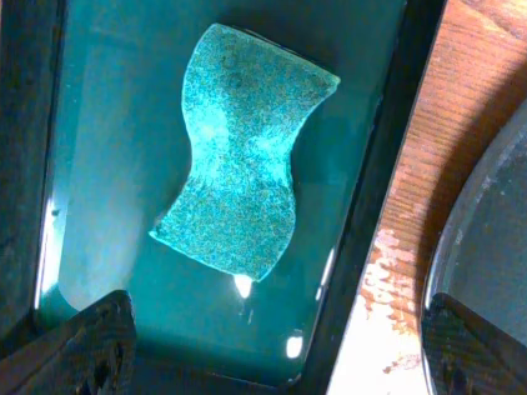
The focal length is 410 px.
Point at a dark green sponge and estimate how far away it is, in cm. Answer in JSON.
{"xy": [255, 89], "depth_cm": 20.0}
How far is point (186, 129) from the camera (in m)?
0.224
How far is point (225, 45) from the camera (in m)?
0.198
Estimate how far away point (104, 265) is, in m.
0.243
